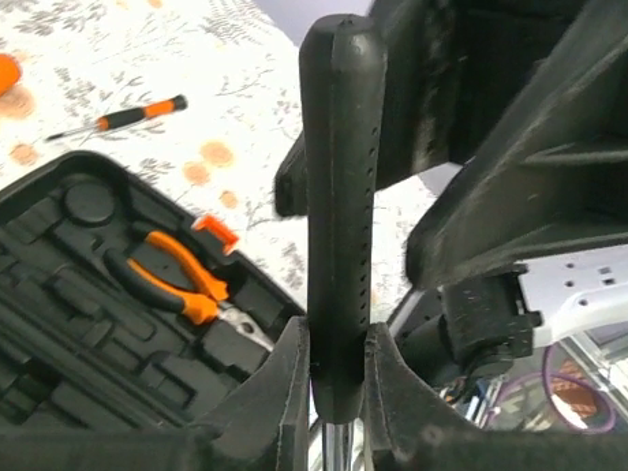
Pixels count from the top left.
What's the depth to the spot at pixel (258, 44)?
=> Around 26.9 inches
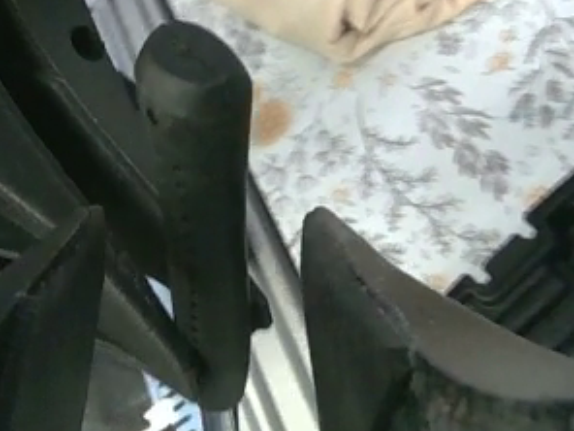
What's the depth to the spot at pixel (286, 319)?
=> Around 20.1 inches
